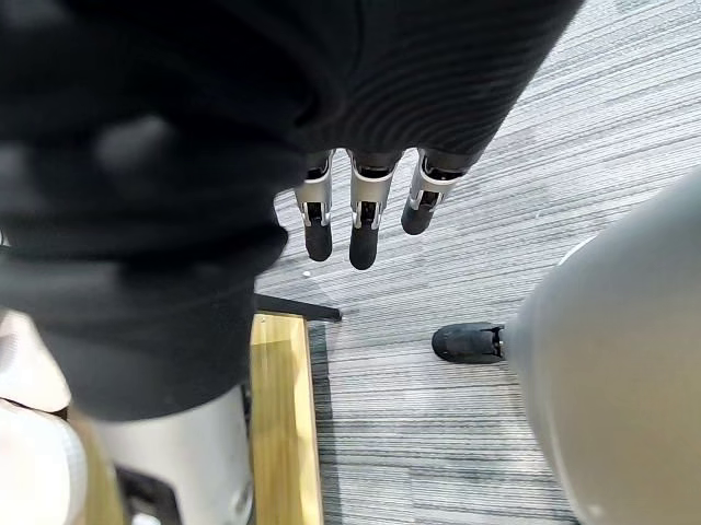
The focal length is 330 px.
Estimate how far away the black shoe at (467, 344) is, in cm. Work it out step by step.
Actual size ≈ 6.4 cm
Edges: (467, 323), (467, 363)
Size in the image = 363 - 323 = 40 px
Depth = focal length × actual size / size in the image = 330 × 6.4 / 40 = 52.8 cm
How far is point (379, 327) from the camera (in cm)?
61.6
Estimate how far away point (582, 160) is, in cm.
50.6
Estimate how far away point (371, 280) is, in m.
0.64
